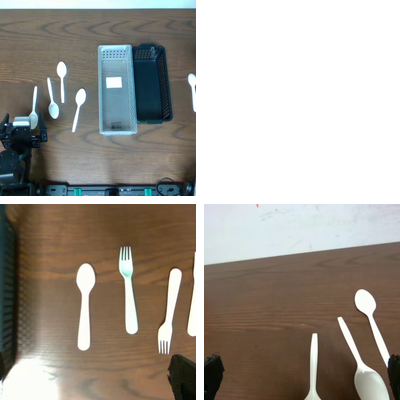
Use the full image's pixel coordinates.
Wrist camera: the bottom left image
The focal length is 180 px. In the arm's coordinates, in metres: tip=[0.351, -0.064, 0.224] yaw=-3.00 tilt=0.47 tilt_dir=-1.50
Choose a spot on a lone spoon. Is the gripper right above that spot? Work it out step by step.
Lone spoon: pixel (84, 307)
Spot straight below the gripper: (80, 324)
Offset right in the picture ≈ 0.007 m
Offset up in the picture ≈ 0.032 m
Picture right, in the arm's axes = (cos(yaw), sin(yaw)) = (cos(-3.00), sin(-3.00)) = (-0.990, -0.141)
Picture up, in the arm's axes = (-sin(yaw), cos(yaw)) = (0.141, -0.990)
Move = offset right * picture right + offset up * picture up = 0.007 * (-0.990, -0.141) + 0.032 * (0.141, -0.990) = (-0.002, -0.033) m
New position = tip + move = (0.351, -0.064) + (-0.002, -0.033) = (0.349, -0.097) m
Length of the move = sqrt((-0.002)^2 + (-0.033)^2) = 0.033 m
Lined up (within 0.02 m)? 0.033 >= 0.02, so no
